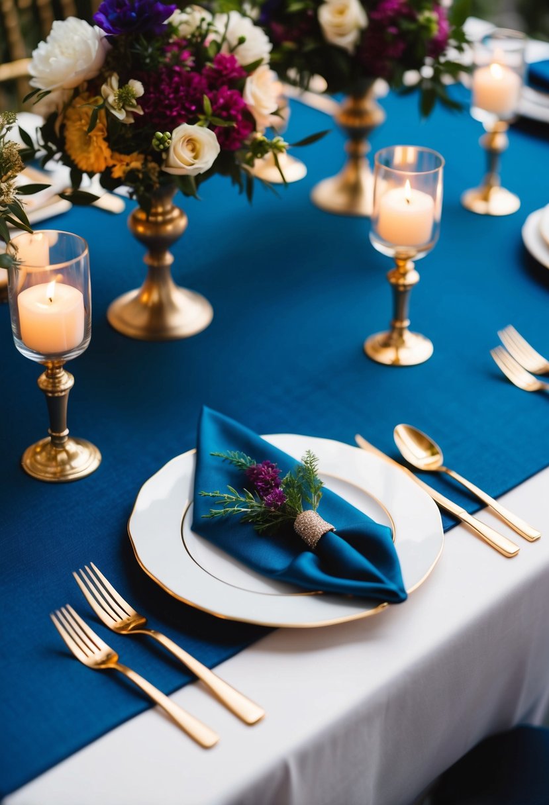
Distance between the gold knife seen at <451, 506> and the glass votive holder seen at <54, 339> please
That's roughly 37 cm.

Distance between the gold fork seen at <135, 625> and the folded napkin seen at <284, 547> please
That's roughly 13 cm.

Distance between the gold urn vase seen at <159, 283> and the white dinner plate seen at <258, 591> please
That's roughly 48 cm.

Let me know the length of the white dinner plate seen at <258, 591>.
Best guess, 25 cm.

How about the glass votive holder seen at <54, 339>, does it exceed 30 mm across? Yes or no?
yes

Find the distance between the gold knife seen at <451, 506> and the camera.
Approximately 116 cm.

